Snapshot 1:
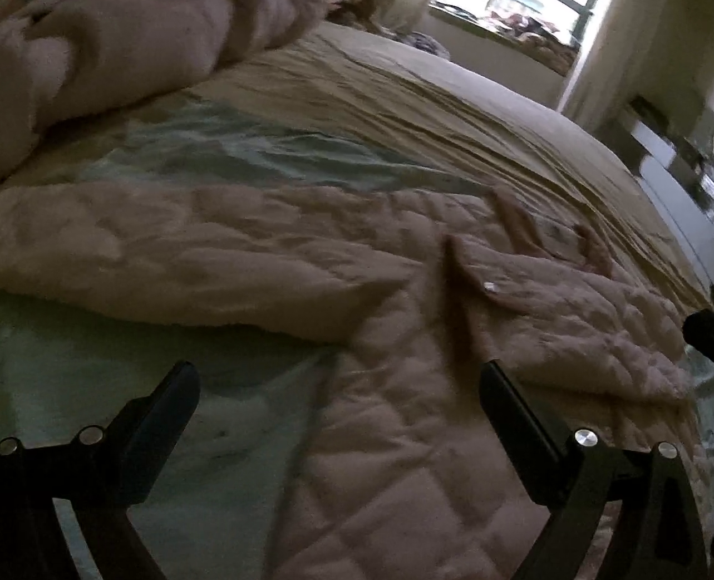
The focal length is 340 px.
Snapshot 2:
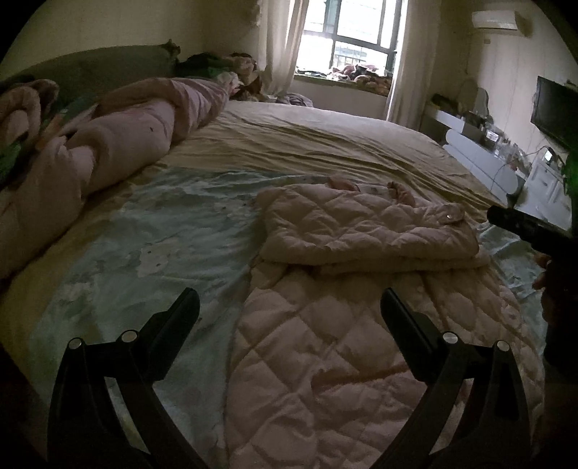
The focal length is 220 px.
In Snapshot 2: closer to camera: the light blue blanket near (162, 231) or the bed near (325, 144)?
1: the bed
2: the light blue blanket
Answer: 2
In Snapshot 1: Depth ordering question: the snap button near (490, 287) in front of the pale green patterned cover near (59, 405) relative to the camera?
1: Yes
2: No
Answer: 2
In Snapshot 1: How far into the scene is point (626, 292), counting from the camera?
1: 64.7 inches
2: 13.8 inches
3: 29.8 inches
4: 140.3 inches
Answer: 2
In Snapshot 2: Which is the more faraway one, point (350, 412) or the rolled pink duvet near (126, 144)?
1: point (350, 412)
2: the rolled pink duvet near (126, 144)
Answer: 2
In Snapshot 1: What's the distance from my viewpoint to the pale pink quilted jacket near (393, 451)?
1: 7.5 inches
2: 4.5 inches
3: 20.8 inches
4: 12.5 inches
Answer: 1
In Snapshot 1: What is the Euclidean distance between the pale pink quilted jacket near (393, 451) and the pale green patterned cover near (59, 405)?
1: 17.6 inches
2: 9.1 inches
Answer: 2
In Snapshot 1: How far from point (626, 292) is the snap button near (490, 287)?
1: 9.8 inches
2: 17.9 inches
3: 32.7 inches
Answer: 1
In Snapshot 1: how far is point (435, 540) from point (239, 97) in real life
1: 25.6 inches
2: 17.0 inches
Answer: 1
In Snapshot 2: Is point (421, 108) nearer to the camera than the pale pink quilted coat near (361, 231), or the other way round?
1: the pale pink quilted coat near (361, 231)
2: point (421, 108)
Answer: 1
